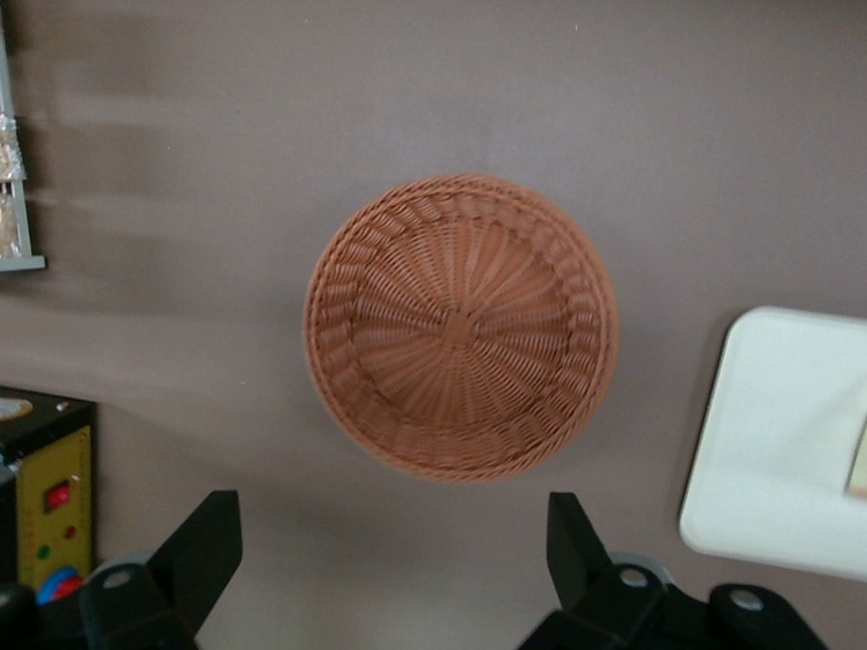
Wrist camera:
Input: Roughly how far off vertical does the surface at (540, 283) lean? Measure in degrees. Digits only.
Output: 84
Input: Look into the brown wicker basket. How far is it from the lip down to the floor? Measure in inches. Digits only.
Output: 2.0
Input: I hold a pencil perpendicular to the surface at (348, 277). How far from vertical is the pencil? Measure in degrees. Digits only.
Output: 56
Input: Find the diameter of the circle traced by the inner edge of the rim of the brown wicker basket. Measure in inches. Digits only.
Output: 10.8
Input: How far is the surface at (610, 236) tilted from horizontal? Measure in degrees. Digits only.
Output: 0
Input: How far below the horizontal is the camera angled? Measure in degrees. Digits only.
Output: 78
